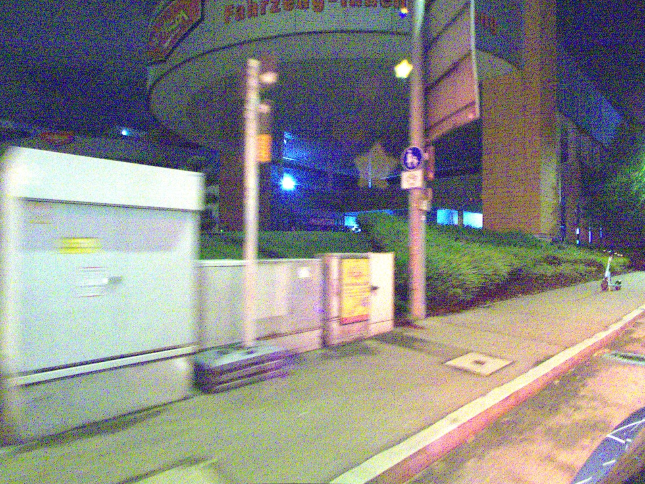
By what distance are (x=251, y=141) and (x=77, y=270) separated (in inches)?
78.2

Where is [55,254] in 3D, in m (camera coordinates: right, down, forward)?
(-1.86, 0.08, 2.68)

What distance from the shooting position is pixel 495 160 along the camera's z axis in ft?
82.2

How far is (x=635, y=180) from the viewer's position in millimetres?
28008

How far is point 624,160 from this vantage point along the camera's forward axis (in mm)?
29855

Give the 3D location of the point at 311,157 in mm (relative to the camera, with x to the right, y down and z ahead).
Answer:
(-1404, -9721, 48067)

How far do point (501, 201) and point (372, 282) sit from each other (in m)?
21.6

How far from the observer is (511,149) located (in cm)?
2442

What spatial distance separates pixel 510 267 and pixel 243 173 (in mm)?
36820

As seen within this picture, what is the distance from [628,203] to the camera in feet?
94.6

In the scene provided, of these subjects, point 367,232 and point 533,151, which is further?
point 533,151

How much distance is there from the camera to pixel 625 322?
7500mm

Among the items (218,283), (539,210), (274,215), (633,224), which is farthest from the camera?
(274,215)

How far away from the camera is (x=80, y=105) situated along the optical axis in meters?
2.64

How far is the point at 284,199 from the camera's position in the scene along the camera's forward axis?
4828cm

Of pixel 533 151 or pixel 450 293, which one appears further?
pixel 533 151

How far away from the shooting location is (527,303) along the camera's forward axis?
30.5 ft

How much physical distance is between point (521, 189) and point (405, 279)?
1893 cm

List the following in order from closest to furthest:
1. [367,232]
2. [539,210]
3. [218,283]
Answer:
[218,283]
[367,232]
[539,210]

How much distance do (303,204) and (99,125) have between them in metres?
44.8

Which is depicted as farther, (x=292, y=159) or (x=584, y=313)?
(x=292, y=159)

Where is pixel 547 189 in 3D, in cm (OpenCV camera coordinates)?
(1273, -289, 2356)

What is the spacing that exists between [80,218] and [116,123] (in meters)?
0.72
